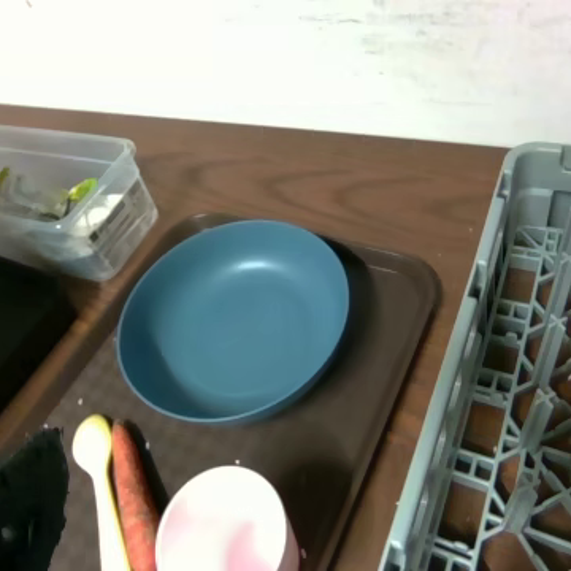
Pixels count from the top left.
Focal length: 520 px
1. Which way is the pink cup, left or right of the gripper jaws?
left
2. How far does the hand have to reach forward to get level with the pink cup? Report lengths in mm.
135 millimeters
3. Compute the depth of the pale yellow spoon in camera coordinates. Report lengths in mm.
425 millimeters
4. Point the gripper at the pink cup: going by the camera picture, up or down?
down
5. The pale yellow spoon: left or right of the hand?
left
